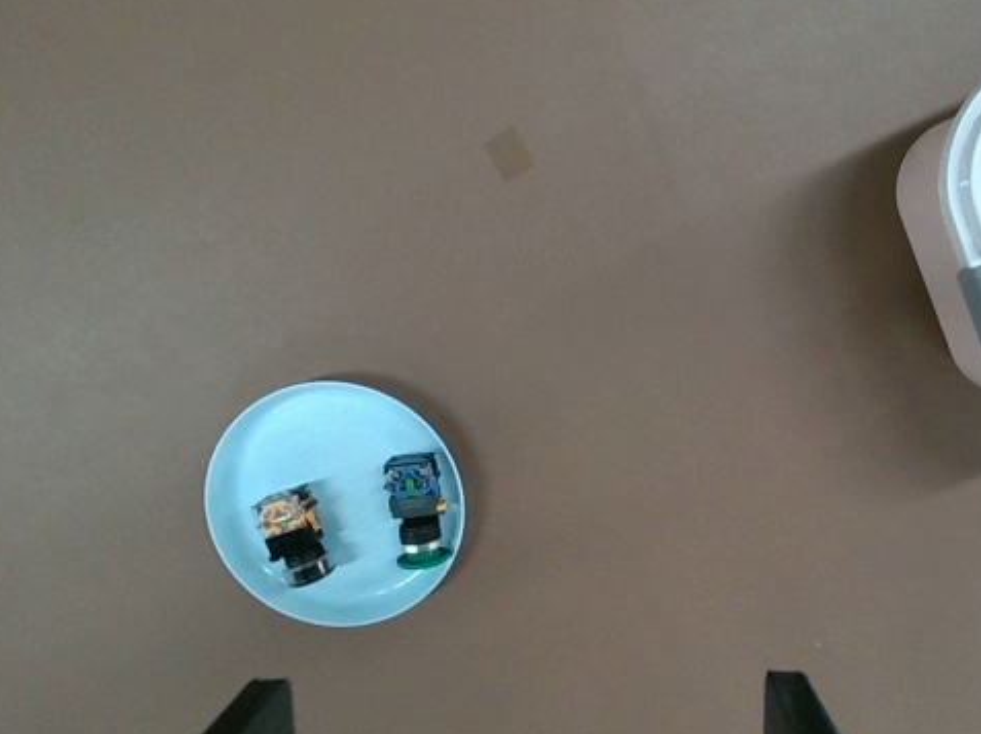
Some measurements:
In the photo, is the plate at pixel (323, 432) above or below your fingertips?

above

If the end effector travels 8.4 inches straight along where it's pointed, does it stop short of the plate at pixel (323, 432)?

yes

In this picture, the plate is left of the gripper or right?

left

